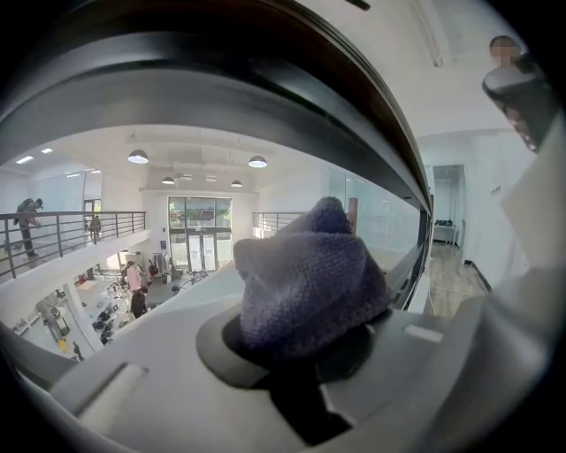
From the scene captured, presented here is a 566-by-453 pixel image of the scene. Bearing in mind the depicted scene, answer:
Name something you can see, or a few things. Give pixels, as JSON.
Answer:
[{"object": "bunched grey-purple cloth", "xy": [304, 280]}]

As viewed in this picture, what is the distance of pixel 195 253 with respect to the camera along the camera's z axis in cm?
503.9

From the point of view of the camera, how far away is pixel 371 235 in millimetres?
2999

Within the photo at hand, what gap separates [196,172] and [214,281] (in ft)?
16.426

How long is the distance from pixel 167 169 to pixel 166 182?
1.294 metres

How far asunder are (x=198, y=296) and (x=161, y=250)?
16.881ft

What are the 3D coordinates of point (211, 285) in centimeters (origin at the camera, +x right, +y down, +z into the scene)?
(-60.7, 50.8, 102.1)

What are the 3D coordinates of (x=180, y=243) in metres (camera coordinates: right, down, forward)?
(-4.154, 0.700, 4.688)

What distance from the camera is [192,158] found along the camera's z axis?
12.030 ft

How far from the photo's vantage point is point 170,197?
13.914 ft

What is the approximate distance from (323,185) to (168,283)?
6.179 metres

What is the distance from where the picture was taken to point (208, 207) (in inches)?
202.08

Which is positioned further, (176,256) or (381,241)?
(176,256)

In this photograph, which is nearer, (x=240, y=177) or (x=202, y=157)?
(x=202, y=157)

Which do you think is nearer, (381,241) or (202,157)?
(381,241)

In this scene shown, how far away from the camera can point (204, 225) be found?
5156mm

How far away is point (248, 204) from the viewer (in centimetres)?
590.9

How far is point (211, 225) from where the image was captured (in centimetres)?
531.7
